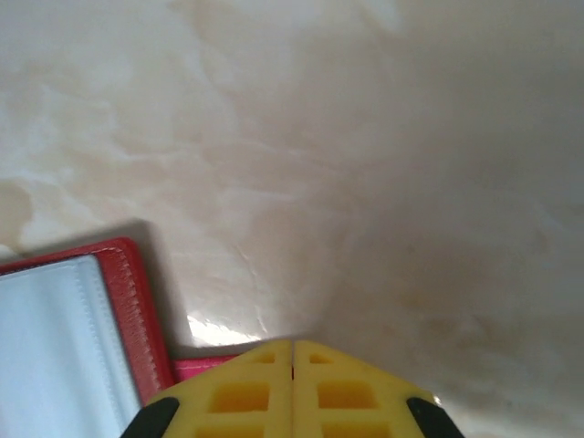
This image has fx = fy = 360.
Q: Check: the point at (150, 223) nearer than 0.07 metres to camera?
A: No.
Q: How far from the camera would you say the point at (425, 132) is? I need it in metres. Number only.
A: 0.090
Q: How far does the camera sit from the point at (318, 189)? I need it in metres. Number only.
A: 0.098
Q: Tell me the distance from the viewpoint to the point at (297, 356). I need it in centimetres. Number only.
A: 8.0
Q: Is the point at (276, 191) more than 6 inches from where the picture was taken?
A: No.
